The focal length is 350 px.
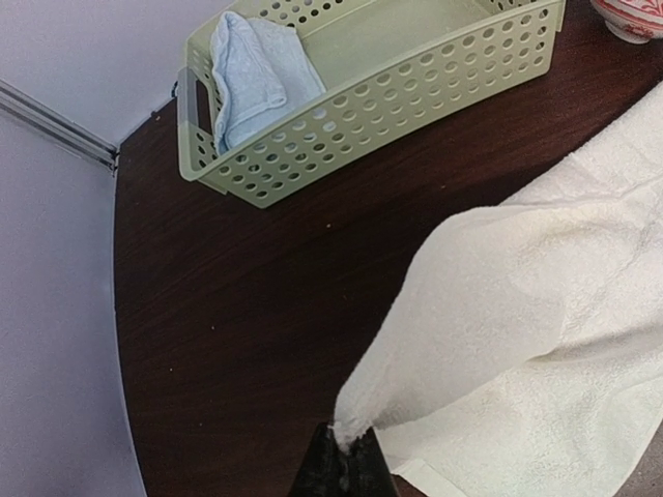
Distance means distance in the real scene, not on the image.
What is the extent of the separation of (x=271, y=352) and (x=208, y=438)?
0.101 meters

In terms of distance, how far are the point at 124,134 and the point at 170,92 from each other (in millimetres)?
113

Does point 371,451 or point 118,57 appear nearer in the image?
point 371,451

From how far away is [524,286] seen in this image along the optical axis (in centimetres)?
18.1

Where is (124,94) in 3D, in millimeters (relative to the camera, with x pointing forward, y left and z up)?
(404, 314, 240)

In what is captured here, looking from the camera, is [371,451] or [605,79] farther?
[605,79]

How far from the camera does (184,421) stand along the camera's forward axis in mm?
266

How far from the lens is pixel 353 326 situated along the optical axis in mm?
232

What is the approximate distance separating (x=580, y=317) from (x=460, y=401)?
0.088 metres

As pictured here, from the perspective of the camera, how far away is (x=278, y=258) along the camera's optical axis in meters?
0.269

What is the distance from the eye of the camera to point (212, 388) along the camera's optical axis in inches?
10.35

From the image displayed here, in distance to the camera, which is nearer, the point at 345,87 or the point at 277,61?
the point at 345,87

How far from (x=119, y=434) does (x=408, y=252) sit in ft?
1.230

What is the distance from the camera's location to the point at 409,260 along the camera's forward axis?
22.8 cm

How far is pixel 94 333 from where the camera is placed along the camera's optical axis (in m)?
0.354

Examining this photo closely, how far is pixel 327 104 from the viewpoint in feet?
0.638

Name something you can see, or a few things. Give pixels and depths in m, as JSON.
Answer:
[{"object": "light blue towel", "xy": [254, 72], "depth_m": 0.247}, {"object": "basket", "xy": [414, 88], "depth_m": 0.203}, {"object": "cloth", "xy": [518, 311], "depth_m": 0.180}]

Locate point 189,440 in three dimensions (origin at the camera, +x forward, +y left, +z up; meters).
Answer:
(0.260, 0.133, -0.160)
